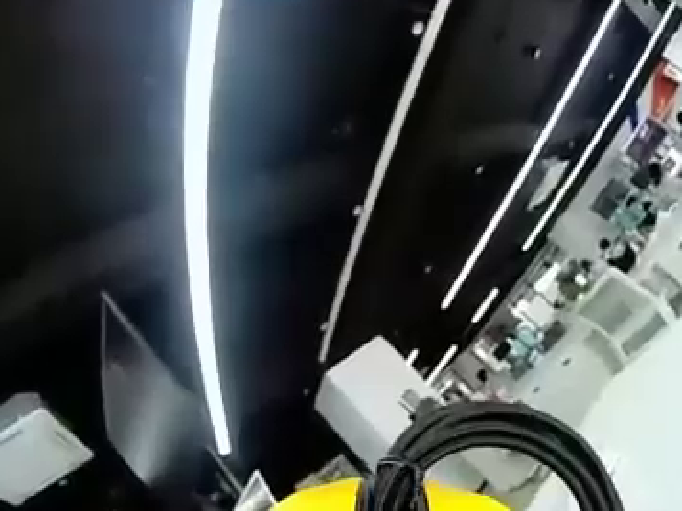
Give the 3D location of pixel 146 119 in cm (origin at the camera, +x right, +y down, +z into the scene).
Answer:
(-104.3, -74.6, 190.8)

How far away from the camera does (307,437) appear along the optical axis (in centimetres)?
532.4

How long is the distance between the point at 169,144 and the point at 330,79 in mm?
1083

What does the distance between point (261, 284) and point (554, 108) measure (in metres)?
3.919

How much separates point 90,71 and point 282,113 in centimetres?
122.9

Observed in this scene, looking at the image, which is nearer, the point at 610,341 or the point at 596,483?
the point at 596,483

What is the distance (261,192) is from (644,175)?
14.263ft

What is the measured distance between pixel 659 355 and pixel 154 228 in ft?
8.299

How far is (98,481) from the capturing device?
2951 mm

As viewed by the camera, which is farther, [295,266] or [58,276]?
[295,266]

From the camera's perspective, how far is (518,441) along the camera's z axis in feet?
0.359

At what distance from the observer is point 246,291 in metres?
3.247

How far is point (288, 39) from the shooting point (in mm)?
2095

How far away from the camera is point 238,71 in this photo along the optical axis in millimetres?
2057

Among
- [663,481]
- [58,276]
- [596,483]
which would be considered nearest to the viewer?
[596,483]

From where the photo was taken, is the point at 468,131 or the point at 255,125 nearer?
the point at 255,125

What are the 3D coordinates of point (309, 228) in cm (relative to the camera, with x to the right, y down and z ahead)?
(-25.6, -21.9, 327.4)

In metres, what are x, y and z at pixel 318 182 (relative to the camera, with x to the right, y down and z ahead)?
(-0.171, -0.548, 3.019)

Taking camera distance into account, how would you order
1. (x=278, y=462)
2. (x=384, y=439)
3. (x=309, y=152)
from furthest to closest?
(x=278, y=462)
(x=384, y=439)
(x=309, y=152)

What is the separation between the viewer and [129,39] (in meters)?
1.568

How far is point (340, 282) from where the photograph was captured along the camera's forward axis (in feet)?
13.105

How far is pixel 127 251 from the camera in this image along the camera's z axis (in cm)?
228.6

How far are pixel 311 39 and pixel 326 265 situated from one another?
2068 millimetres
